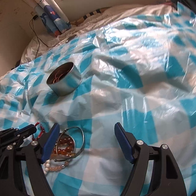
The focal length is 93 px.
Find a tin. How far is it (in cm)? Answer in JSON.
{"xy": [64, 81], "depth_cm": 22.4}
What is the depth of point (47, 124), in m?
0.211
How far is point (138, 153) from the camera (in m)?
0.060
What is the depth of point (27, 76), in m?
0.504
